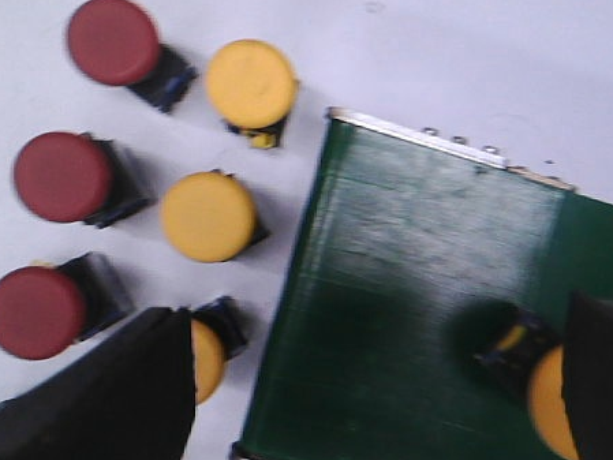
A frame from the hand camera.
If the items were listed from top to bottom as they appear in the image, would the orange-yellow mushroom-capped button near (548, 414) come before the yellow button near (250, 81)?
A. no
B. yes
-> A.
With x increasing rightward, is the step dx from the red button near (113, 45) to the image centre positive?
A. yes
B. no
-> A.
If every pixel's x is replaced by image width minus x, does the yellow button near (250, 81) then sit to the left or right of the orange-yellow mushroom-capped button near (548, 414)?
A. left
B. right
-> B.
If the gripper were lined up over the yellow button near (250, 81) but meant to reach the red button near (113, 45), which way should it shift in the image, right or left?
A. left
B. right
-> A.
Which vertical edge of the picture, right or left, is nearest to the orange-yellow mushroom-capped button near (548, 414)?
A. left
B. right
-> B.
